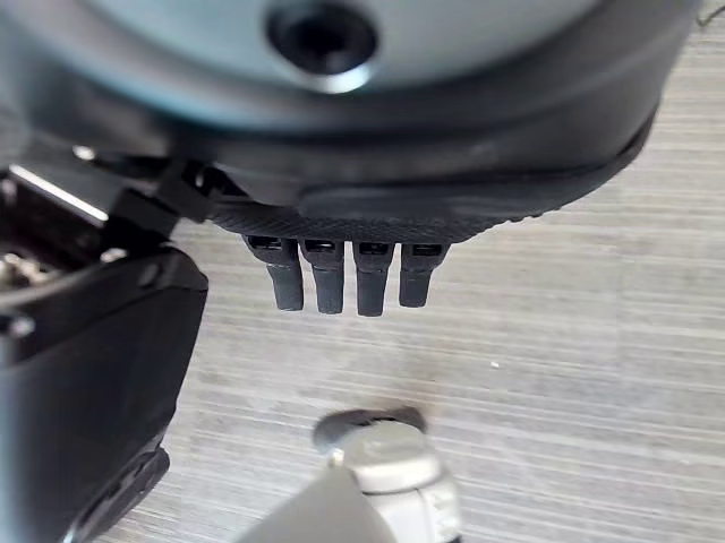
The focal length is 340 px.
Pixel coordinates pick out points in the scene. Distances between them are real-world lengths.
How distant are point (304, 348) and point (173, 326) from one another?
529 mm

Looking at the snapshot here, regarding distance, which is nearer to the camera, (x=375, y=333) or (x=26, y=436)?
(x=26, y=436)

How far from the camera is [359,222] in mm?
86

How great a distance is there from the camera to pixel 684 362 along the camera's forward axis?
501 millimetres

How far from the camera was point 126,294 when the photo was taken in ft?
0.228

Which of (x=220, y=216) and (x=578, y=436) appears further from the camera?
(x=578, y=436)

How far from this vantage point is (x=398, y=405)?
0.562 metres

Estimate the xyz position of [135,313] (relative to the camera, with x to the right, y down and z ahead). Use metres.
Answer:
(-0.048, 0.007, 0.073)

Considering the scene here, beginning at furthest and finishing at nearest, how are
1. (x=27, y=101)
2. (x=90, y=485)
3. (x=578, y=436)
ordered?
(x=578, y=436)
(x=90, y=485)
(x=27, y=101)

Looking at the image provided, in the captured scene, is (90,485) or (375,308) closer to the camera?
(90,485)

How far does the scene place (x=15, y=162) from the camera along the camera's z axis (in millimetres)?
55

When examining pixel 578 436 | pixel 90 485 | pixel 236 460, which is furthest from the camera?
pixel 236 460

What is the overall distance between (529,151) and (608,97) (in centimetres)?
1.3

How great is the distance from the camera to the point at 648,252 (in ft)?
1.718

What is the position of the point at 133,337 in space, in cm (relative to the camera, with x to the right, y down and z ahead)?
(-5.0, 1.2, 7.4)

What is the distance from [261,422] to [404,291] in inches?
22.06

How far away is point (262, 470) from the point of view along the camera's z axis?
615mm

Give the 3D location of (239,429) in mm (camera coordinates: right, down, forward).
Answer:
(-223, 267, 625)

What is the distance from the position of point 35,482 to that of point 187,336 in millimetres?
39

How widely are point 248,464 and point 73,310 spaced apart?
665mm

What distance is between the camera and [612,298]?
0.526 meters

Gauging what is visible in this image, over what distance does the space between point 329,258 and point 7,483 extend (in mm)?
94

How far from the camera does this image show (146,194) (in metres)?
0.061
